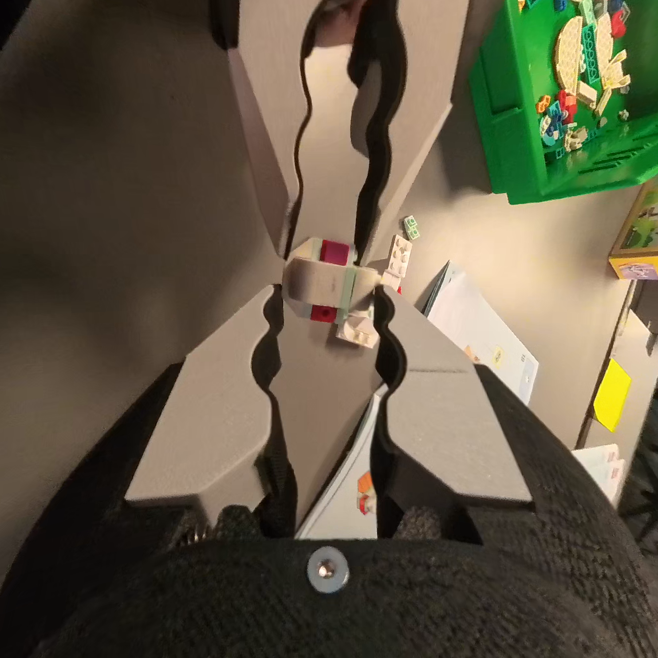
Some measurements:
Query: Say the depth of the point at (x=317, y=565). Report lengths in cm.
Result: 5.3cm, roughly.
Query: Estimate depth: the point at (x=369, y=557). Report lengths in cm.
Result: Somewhere near 5.2cm.
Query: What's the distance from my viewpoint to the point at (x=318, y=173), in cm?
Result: That's 22.3cm.
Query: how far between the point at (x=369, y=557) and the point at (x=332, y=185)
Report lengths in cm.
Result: The distance is about 21.7cm.
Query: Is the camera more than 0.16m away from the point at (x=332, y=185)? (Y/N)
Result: Y
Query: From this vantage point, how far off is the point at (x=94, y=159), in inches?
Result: 6.5in or so.
